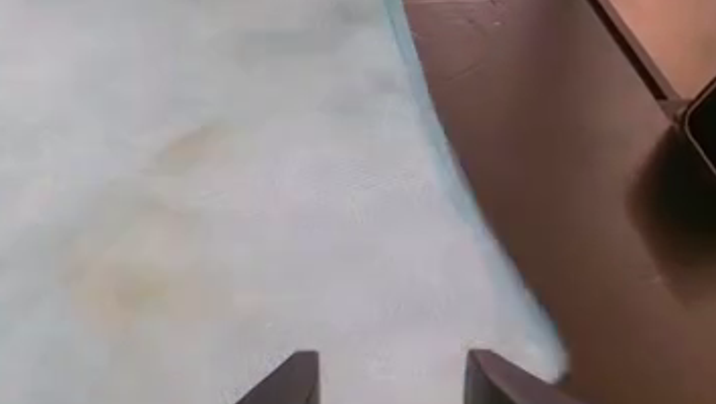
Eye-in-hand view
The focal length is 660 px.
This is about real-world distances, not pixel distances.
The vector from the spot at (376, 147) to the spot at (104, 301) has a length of 3.9 inches.
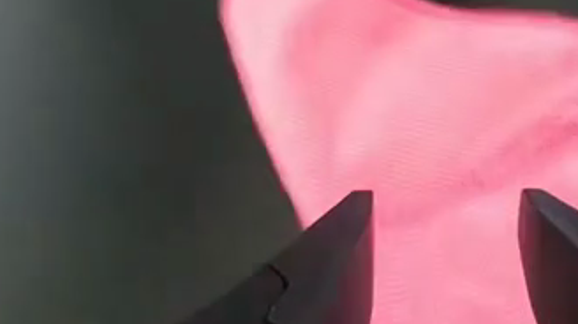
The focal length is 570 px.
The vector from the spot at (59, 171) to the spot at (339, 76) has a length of 4.9 inches.
